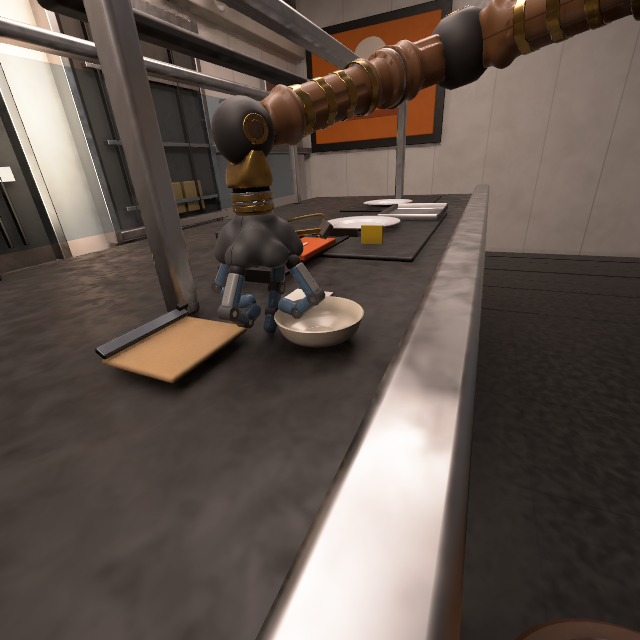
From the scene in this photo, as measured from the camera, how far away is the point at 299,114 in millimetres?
445

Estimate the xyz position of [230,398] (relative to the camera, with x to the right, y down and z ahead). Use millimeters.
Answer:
(-111, 97, 414)

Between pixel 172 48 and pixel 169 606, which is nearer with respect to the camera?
pixel 169 606

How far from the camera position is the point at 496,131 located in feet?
12.966

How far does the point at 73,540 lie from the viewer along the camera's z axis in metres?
0.262

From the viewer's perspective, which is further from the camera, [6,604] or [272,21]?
[272,21]

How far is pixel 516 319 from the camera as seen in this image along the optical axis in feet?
8.601

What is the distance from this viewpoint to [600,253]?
13.148 feet

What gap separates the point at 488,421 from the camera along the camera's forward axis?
164.0cm

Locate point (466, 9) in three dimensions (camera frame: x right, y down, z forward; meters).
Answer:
(0.227, -0.481, 0.520)

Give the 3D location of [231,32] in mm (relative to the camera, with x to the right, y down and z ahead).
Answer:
(-906, -2943, 3433)

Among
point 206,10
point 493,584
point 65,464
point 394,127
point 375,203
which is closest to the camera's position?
point 65,464

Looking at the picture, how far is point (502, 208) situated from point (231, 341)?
4.682 m

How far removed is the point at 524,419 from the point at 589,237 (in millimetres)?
3544

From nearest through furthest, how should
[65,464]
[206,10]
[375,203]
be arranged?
[65,464] → [375,203] → [206,10]

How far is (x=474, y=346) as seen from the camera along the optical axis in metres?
0.385

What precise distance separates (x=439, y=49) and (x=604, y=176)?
4.504 m

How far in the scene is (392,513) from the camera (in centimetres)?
20.4

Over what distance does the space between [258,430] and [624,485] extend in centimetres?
163.0

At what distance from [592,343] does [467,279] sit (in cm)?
228.5

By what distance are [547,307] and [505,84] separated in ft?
8.901

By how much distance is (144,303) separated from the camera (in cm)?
74.2

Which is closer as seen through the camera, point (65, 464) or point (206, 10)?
point (65, 464)
